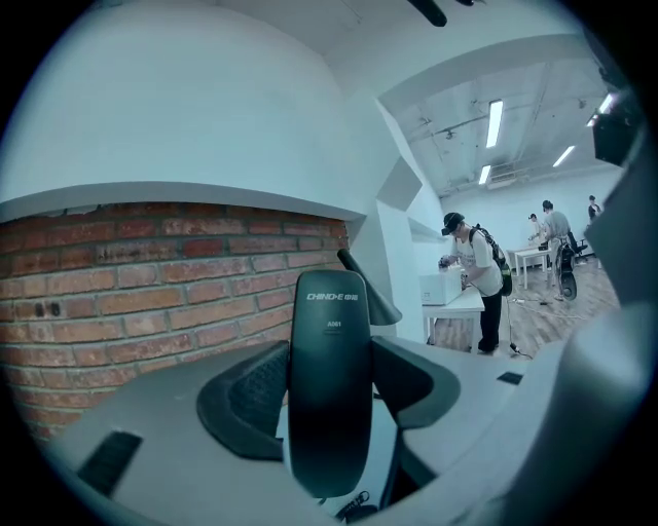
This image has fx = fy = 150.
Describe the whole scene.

A wide, round camera view shows a dark handset between two black gripper fingers, with a red brick wall and a white wall behind it. On the right, several people stand in a bright room with white tables and ceiling lights. The nearest person wears a black cap or headgear and a backpack and is bending over a white box on a table.

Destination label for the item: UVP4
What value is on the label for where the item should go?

The destination label says UVP4.

What's the straight distance from point [188, 205] over to the handset at [330, 390]? Answer in a sentence.

Going straight from point [188, 205] to the handset at [330, 390] covers 49.7 cm.

Determine whether point [224, 136] or point [399, 220] is closer to the camera. Answer in a sentence.

Out of point [224, 136] and point [399, 220], closest to the camera is point [224, 136].

Which is farther away in this picture, point [188, 205] or the handset at [330, 390]? Answer in a sentence.

From the camera's viewpoint, the farther of point [188, 205] and the handset at [330, 390] is point [188, 205].

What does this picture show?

A gripper holds a dark telephone handset near a brick wall, with people working at white tables in the room beyond.

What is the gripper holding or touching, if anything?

It is holding a dark telephone handset between its two black fingers.

the depth at point [258, 304]? Answer in a sentence.

Point [258, 304] has a depth from the camera of 42.9 cm.

